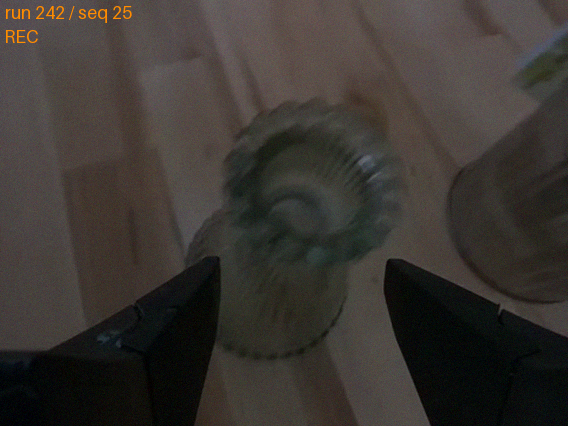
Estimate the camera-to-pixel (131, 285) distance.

15.5cm.

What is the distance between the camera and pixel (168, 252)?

16.3cm.

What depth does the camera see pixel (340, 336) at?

16.0cm.

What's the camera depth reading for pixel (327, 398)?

15.0cm.

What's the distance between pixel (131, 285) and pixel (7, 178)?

7.5cm.

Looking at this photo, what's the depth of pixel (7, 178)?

16.4cm.

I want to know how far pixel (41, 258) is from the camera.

15.3cm.

